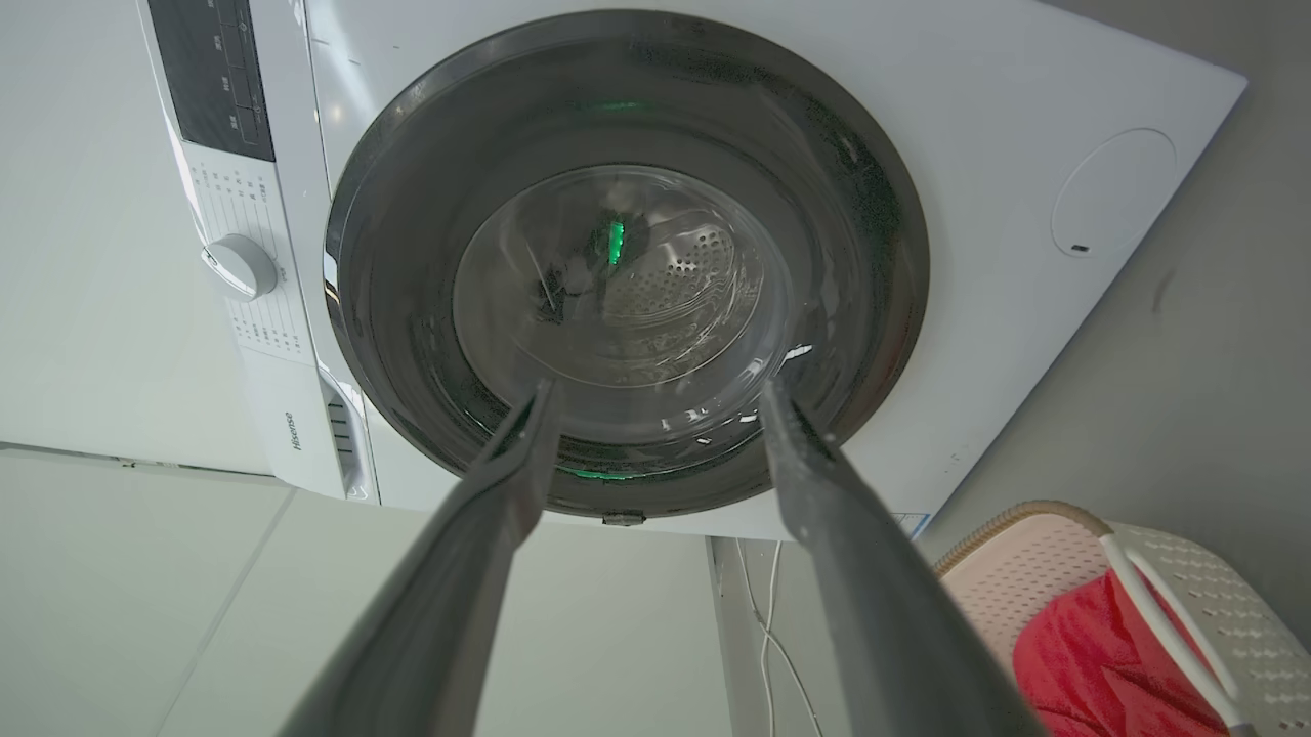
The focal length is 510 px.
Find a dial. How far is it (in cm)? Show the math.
Location: (243, 272)
Endpoints: (224, 236), (255, 298)
Size in the image = √((255 − 224)² + (298 − 236)²) = 69 px
Physical size ≈ 5.6 cm
Depth = focal length × physical size ÷ size in the image = 510 × 5.6 ÷ 69 = 41.4 cm
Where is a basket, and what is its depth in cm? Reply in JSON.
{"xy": [1045, 549], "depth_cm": 42.7}
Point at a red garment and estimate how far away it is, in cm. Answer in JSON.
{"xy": [1103, 684], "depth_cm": 38.6}
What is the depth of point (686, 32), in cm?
29.9
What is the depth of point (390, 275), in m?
0.392
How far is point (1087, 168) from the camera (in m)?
0.413
